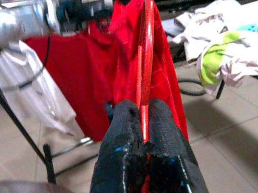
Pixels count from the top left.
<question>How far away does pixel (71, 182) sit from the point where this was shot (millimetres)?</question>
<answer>~945 mm.</answer>
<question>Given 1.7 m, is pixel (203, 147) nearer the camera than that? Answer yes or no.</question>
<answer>Yes.</answer>
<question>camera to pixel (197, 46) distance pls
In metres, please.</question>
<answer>~0.627 m.</answer>
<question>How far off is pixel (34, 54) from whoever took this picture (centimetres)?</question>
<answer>~60.9 cm.</answer>
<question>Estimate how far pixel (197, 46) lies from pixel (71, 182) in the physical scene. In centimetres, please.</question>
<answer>~93.8 cm.</answer>
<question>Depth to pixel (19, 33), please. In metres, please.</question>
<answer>~0.317 m.</answer>
